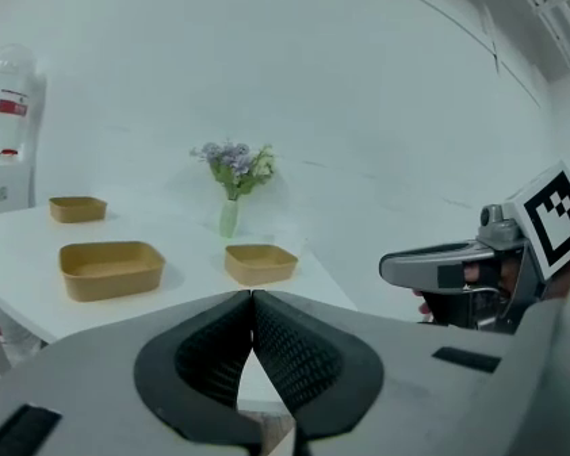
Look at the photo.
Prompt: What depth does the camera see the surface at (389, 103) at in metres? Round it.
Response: 0.77 m

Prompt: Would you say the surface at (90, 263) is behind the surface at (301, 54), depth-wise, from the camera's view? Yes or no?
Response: no

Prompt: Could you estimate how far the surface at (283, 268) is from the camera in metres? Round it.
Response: 0.48 m

